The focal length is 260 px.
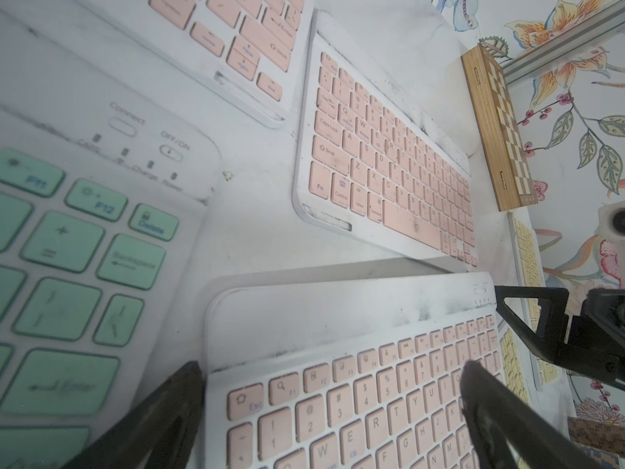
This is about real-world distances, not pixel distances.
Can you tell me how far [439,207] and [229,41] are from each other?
0.668 ft

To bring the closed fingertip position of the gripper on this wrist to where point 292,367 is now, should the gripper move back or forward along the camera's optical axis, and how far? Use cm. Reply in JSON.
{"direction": "forward", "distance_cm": 1.9}

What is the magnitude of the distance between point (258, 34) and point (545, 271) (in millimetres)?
689

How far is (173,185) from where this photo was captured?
104 millimetres

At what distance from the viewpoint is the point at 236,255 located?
11.8 cm

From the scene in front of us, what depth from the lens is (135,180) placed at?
97 millimetres

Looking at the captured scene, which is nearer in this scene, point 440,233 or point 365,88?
point 365,88

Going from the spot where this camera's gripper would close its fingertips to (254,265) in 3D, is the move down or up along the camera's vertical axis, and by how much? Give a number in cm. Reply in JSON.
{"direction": "up", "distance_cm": 3.6}

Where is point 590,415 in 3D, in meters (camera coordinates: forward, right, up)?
(0.482, 0.553, -0.338)

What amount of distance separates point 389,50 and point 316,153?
16.3 cm

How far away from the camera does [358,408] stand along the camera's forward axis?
0.427 ft

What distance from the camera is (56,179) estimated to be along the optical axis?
8.5 cm

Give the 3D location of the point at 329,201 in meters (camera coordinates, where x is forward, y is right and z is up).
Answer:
(0.153, 0.010, 0.018)

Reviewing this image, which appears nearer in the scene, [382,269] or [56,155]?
[56,155]

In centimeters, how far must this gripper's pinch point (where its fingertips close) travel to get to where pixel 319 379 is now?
2.9

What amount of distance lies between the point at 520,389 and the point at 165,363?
375 millimetres

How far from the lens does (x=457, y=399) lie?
0.17m

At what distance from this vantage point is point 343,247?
0.16 metres

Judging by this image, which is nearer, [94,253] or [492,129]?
[94,253]

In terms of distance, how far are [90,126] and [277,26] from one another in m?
0.11

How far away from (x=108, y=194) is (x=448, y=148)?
11.47 inches

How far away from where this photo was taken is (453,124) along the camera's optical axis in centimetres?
31.5

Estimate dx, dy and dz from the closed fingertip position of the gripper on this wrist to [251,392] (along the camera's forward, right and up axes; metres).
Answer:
(0.009, -0.031, -0.008)

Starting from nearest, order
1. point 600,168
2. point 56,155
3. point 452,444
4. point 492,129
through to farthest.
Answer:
point 56,155
point 452,444
point 492,129
point 600,168

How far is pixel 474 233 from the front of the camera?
29.2 centimetres

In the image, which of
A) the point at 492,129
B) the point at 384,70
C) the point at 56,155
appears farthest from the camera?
the point at 492,129

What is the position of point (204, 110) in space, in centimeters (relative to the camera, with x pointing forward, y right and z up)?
(12.0, -4.7, 5.2)
